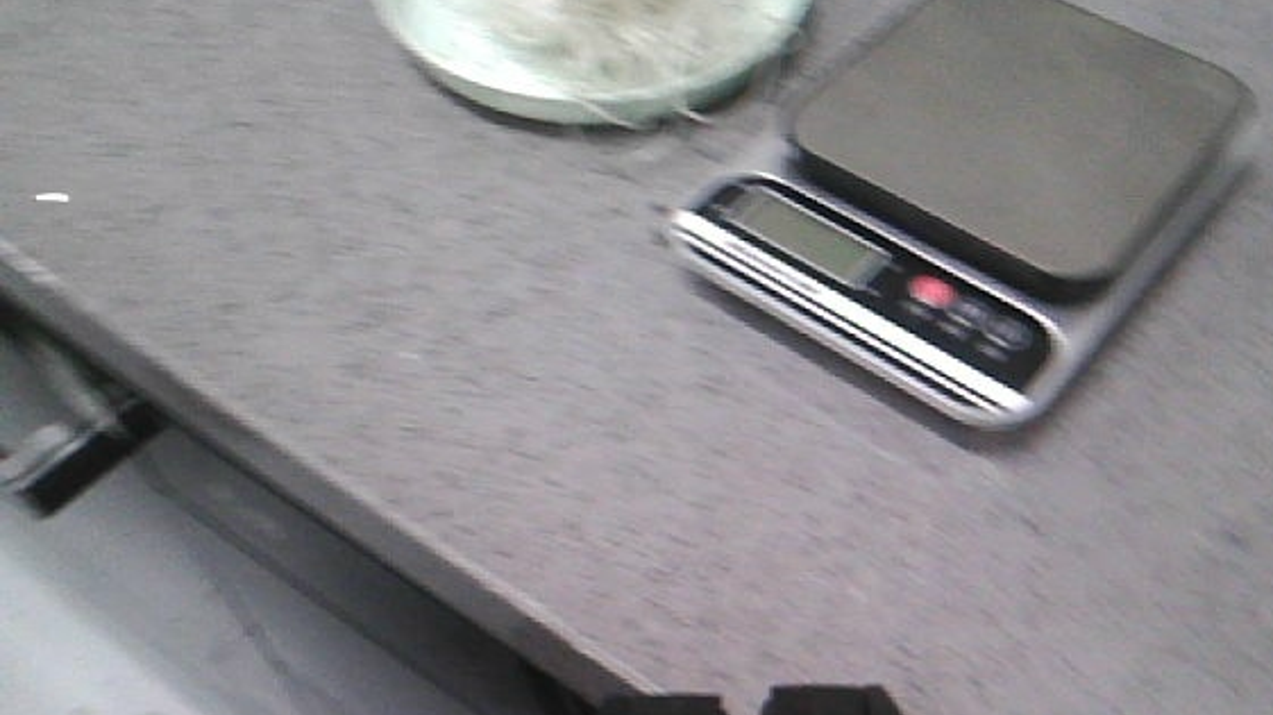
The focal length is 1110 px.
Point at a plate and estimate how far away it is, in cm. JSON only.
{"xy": [436, 26], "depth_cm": 47.7}
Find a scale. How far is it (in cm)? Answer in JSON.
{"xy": [970, 200], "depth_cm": 38.9}
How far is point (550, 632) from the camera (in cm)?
33.0
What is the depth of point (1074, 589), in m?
0.34
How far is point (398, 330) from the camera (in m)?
0.39
